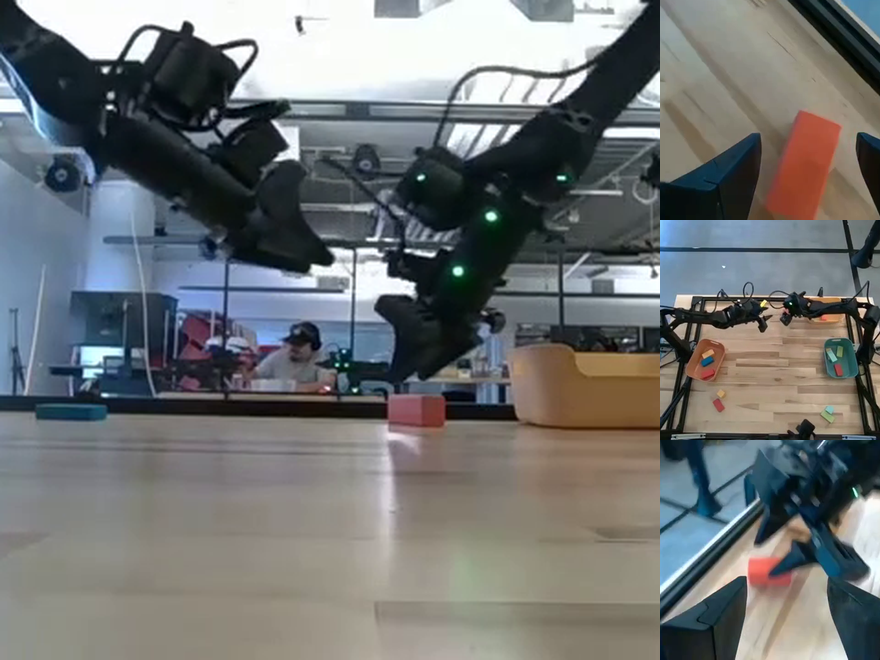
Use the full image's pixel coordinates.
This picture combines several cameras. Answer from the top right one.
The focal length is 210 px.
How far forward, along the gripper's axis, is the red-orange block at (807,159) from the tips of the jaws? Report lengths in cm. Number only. 0.6
